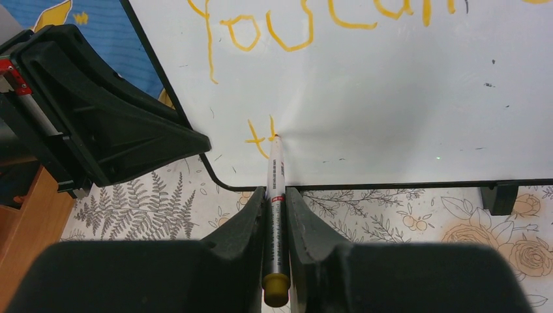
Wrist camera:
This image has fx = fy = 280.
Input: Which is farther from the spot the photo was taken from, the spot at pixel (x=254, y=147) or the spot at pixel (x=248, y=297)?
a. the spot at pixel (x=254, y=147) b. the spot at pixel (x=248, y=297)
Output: a
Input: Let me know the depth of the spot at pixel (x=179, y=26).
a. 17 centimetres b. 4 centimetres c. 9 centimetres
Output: a
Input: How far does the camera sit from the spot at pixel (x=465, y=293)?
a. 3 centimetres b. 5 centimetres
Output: a
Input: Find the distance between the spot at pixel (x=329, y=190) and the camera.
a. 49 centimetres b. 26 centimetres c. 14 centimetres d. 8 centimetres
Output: b
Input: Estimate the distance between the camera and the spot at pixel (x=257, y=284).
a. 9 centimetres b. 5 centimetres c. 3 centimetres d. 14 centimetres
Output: a
